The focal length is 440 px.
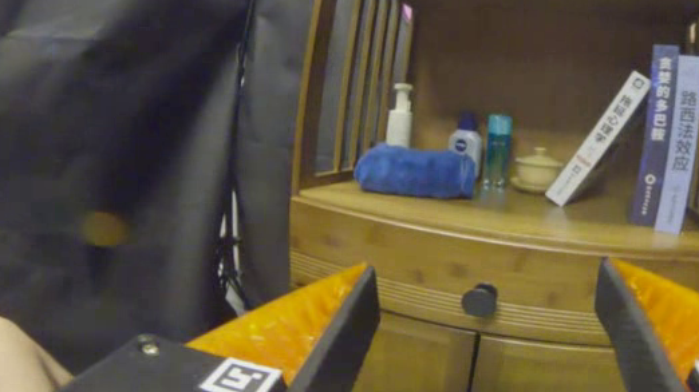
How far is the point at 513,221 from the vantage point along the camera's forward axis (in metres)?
0.522

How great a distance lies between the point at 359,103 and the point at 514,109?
302mm

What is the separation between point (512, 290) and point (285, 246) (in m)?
0.652

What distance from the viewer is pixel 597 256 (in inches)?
16.08

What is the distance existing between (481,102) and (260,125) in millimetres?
480

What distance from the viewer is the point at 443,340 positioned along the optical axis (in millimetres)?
508

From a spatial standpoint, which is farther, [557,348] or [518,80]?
[518,80]

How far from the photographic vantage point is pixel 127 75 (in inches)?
28.75

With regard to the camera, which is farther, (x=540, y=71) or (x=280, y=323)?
(x=540, y=71)

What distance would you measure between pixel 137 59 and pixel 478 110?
0.679m

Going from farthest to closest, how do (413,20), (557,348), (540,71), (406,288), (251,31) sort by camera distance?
(251,31)
(413,20)
(540,71)
(406,288)
(557,348)

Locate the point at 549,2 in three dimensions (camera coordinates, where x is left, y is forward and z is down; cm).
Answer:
(-32.7, 61.3, -37.5)

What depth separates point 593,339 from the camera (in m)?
0.420

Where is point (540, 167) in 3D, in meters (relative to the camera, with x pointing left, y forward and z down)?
(-0.304, 0.656, -0.046)

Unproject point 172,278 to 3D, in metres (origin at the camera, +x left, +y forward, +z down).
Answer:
(0.403, 0.904, 0.224)

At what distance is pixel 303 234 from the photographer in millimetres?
585

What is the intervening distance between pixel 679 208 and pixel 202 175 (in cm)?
87.0

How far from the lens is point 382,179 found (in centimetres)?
61.8

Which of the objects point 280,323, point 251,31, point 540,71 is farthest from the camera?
point 251,31

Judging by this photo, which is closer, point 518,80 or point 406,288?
point 406,288

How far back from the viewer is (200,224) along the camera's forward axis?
3.068 ft

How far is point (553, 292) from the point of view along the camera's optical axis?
1.428 ft

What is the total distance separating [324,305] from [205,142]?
852 millimetres
